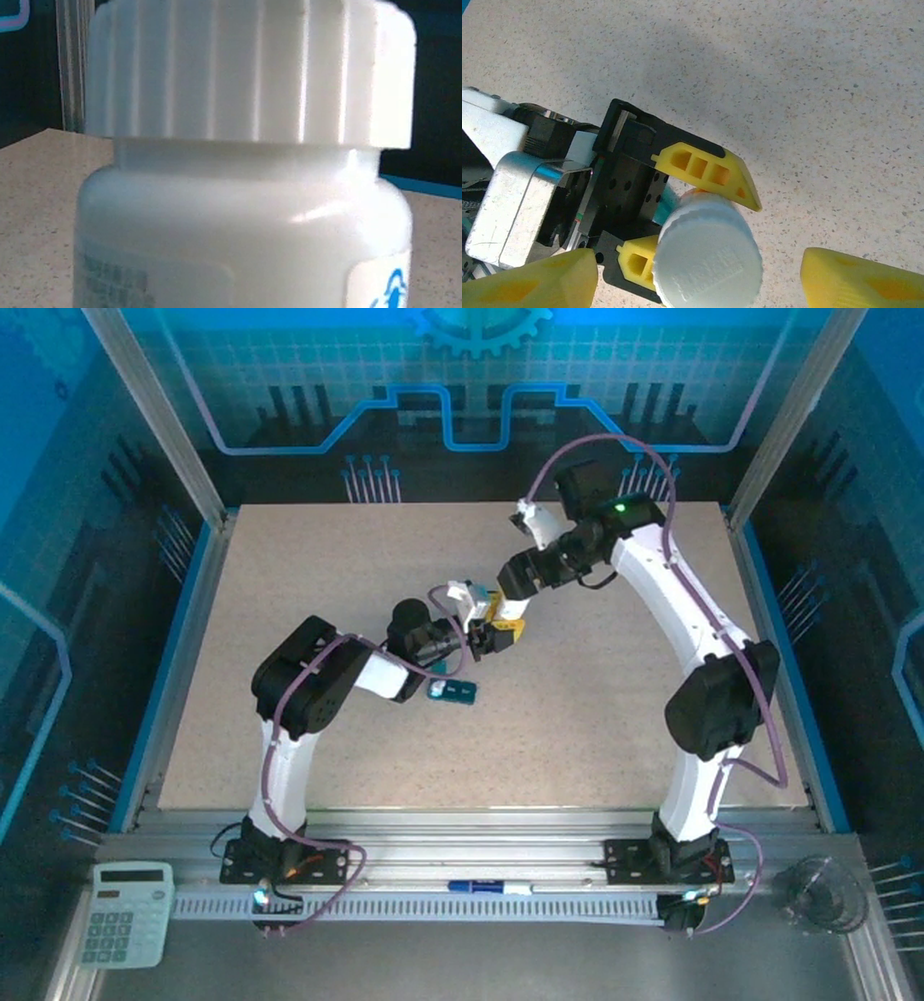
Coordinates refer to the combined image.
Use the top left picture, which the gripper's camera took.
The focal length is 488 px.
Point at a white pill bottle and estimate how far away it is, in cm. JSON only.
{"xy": [238, 290], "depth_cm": 4.6}
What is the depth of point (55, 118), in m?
0.701
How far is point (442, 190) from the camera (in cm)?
59.2
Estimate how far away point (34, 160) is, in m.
0.580
